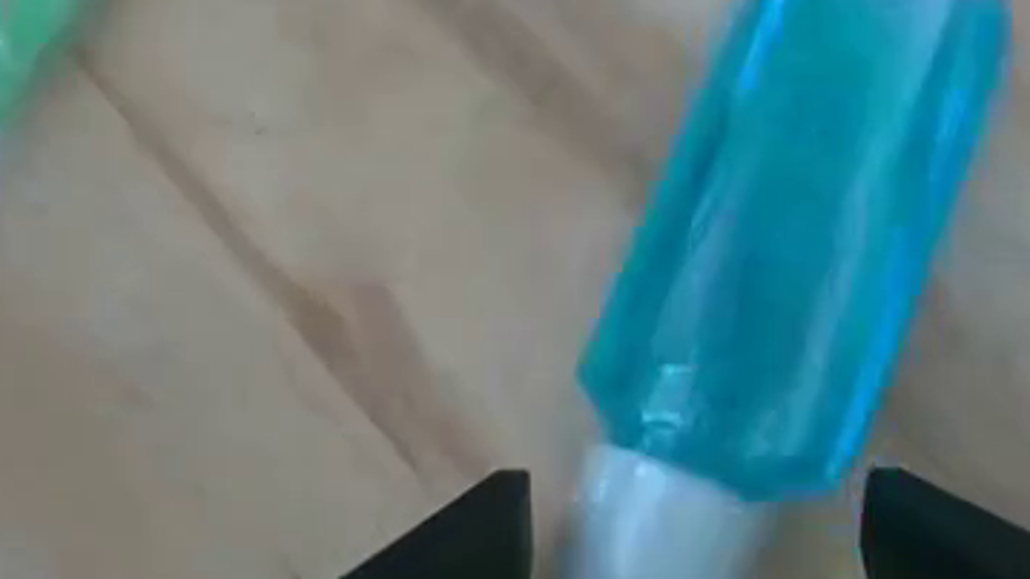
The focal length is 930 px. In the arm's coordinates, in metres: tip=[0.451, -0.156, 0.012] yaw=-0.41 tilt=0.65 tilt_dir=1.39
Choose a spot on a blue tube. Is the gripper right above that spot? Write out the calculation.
Blue tube: at (799, 216)
Going straight down, the gripper lands at: (692, 500)
Gap right in the picture ≈ 0.014 m
Gap up in the picture ≈ 0.031 m
Picture right, in the arm's axes = (cos(yaw), sin(yaw)) = (cos(-0.41), sin(-0.41)) = (0.917, -0.399)
Picture up, in the arm's axes = (-sin(yaw), cos(yaw)) = (0.399, 0.917)
Move = gap right × picture right + gap up × picture up = 0.014 × (0.917, -0.399) + 0.031 × (0.399, 0.917) = (0.025, 0.023) m
Target = tip + move = (0.451, -0.156) + (0.025, 0.023) = (0.476, -0.133) m
Length of the move = √(0.025² + 0.023²) = 0.034 m
Lined up (within 0.02 m)? 0.034 ≥ 0.02, so no
